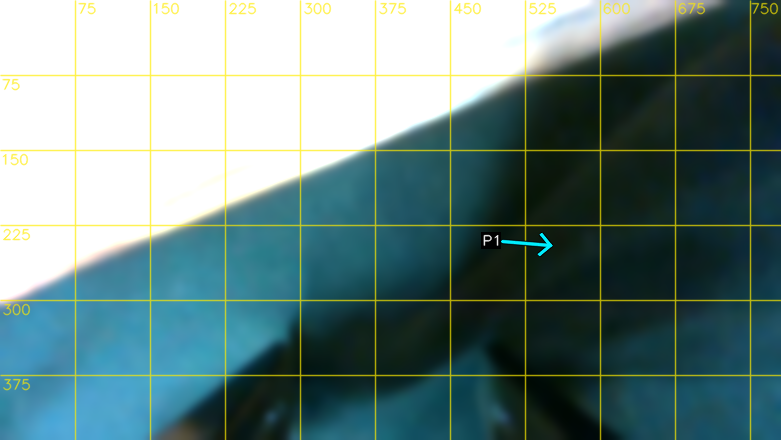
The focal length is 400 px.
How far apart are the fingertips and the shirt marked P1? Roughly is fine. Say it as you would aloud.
five centimetres
